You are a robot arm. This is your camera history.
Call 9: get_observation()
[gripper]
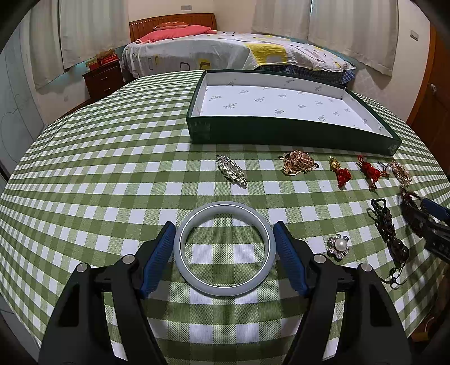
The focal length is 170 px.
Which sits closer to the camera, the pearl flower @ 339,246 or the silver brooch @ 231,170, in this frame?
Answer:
The pearl flower
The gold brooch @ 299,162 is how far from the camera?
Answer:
6.5in
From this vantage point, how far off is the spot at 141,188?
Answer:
5.9in
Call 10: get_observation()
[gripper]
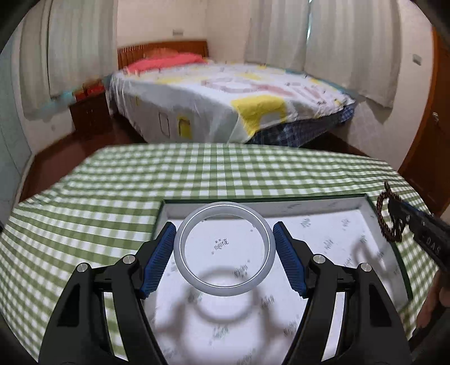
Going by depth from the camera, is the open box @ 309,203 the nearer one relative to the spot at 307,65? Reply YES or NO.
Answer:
YES
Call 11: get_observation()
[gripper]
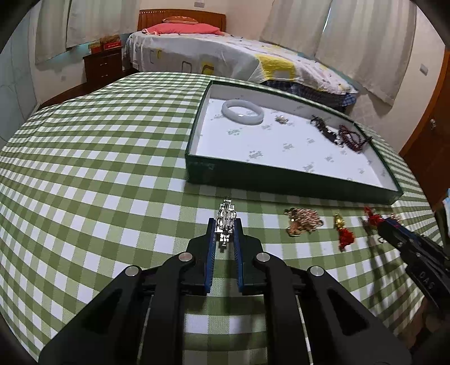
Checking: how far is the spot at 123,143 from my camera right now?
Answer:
7.2in
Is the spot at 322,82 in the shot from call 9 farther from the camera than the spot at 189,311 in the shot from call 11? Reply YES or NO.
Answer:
YES
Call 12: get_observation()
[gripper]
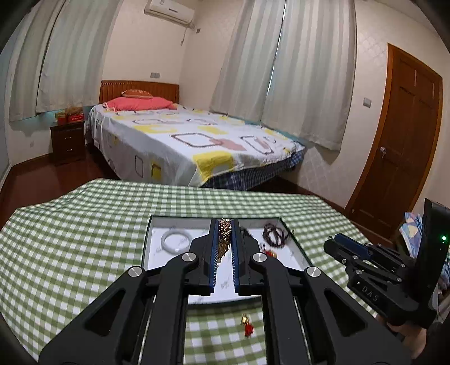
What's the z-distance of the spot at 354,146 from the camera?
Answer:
54.3in
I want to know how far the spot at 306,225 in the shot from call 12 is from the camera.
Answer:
19.6in
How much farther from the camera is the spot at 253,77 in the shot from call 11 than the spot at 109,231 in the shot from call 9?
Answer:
13.8in
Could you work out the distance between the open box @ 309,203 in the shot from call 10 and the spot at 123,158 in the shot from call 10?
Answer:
16.1in
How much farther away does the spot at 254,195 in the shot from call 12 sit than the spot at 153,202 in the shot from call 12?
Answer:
6.3in
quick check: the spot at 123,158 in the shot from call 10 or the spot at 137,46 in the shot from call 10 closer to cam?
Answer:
The spot at 123,158 in the shot from call 10
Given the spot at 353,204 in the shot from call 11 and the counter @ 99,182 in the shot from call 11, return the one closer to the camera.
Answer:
The counter @ 99,182 in the shot from call 11
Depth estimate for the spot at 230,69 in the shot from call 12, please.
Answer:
75.1in
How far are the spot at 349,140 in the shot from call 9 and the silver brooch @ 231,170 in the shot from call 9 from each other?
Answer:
6.4in
